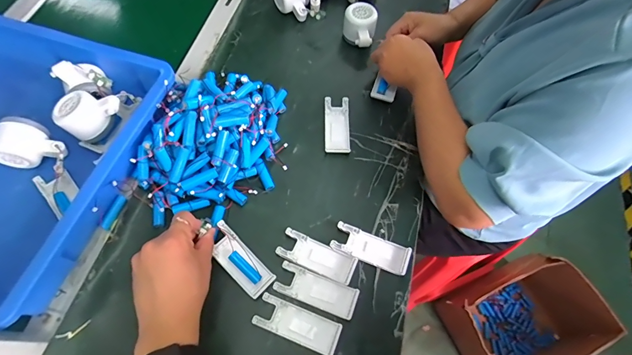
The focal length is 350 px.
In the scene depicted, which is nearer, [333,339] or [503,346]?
[333,339]

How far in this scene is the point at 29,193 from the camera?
1.628 feet

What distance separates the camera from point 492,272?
3.566ft

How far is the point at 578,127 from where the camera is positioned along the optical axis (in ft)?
1.149

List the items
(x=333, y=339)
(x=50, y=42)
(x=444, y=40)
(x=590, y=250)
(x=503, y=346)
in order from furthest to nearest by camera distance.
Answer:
(x=590, y=250)
(x=503, y=346)
(x=444, y=40)
(x=50, y=42)
(x=333, y=339)

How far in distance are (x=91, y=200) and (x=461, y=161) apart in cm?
46.2

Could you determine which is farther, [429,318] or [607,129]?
[429,318]

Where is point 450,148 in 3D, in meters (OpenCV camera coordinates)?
(0.177, -0.038, 0.460)

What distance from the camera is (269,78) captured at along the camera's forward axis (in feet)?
2.049

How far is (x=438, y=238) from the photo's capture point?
0.696 m

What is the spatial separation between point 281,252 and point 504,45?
41.4cm

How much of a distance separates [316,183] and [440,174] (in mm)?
179

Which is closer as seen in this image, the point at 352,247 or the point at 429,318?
the point at 352,247

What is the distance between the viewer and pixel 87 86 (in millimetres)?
518

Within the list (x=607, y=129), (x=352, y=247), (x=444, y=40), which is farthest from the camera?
(x=444, y=40)

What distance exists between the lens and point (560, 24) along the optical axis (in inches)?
15.30

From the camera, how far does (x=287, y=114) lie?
1.958ft

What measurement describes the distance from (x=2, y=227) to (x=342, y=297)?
46.2 cm

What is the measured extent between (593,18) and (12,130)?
2.328ft

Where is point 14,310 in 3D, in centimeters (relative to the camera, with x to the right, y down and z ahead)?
(-30.9, 13.7, 36.5)

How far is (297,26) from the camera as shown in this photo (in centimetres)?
68.4

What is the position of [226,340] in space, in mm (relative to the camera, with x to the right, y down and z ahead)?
(-108, 197, 427)

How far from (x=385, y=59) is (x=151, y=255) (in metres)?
0.425
